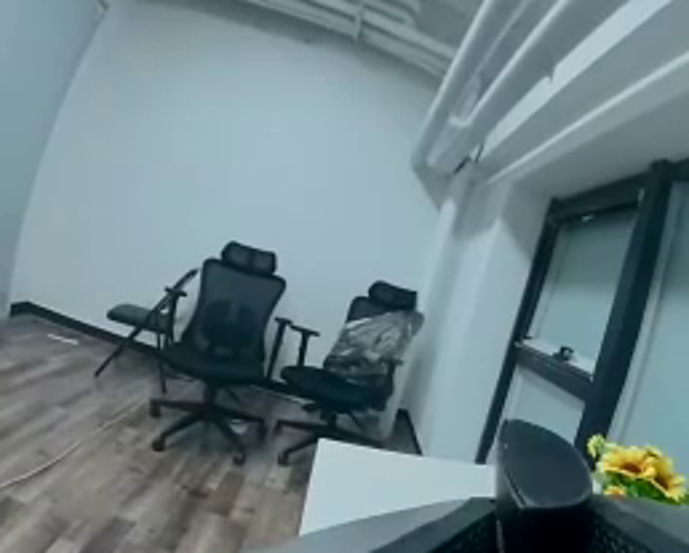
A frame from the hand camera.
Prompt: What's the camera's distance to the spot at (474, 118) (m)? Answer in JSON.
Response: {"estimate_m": 1.969}

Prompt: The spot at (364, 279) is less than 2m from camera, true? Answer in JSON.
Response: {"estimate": false}

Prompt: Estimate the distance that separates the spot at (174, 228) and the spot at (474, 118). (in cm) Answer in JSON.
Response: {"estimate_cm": 231.1}

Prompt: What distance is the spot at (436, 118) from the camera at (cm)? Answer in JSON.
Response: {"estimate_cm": 217.4}

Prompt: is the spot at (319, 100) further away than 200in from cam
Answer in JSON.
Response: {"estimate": false}

